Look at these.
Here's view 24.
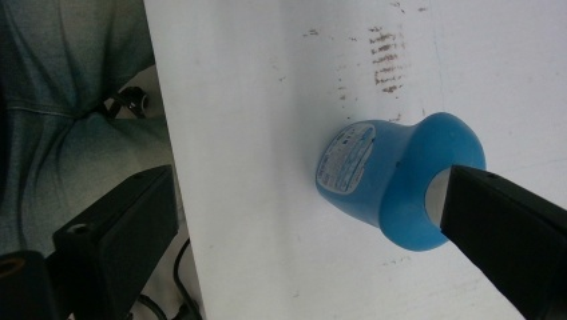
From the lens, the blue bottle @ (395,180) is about 16.1 cm away.
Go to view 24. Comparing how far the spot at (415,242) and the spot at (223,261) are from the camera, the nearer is the spot at (415,242).
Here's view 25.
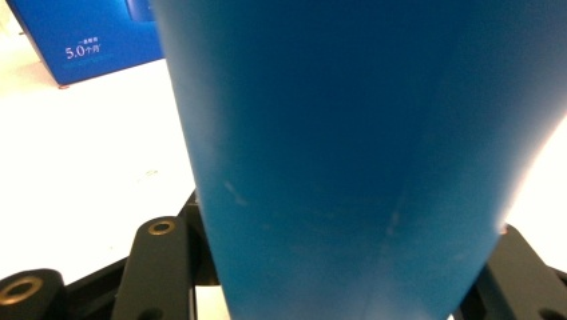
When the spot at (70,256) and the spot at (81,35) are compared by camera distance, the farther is the spot at (81,35).
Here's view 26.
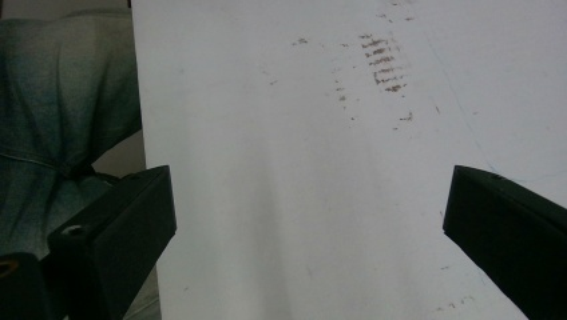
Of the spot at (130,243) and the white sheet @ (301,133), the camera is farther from the white sheet @ (301,133).
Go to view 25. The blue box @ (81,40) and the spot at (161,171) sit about 19.9 cm from each other.
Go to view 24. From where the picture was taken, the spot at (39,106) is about 36.4 cm away.
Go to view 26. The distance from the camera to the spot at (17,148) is 33.7 cm.
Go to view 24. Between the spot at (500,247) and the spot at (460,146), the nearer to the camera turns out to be the spot at (500,247).
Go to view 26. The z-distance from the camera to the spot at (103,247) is 6.1 cm.
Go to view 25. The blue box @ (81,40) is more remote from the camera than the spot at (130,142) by 6.3 cm.
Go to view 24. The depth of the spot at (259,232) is 31.1 cm.
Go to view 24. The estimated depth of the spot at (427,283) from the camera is 34.1 cm.
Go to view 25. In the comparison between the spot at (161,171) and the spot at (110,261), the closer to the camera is the spot at (110,261).
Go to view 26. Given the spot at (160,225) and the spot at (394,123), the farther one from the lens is the spot at (394,123).
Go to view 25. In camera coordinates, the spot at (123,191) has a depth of 19.5 cm.
